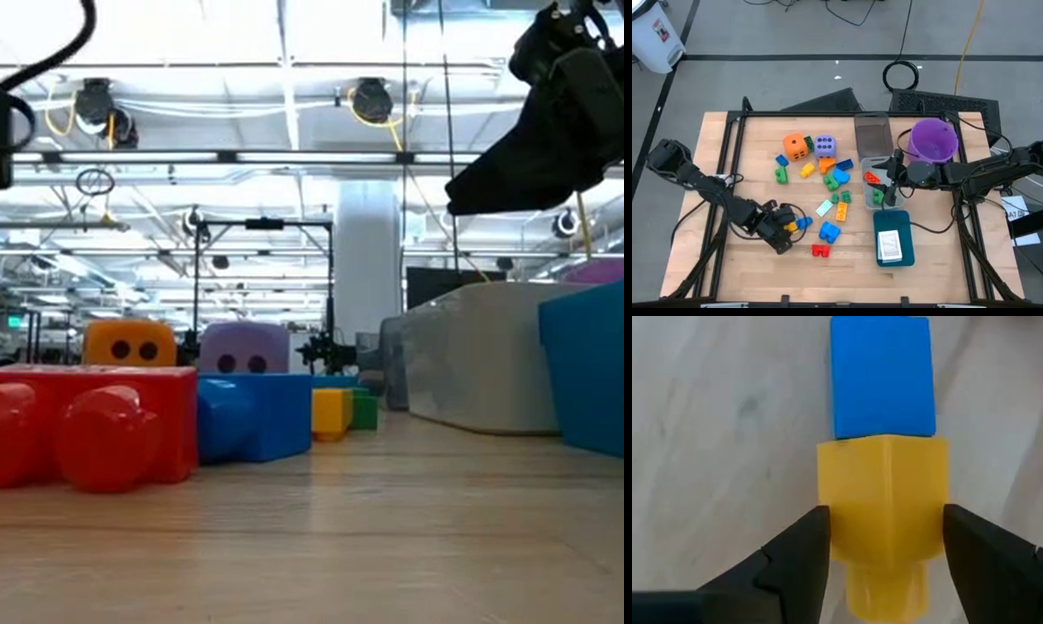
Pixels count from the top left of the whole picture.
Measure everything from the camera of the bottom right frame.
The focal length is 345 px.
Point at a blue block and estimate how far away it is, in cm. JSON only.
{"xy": [882, 363], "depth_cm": 10.5}
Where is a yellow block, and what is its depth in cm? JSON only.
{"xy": [883, 512], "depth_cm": 9.8}
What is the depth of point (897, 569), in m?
0.10
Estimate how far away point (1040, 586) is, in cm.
5.9
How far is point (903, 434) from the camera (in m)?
0.10
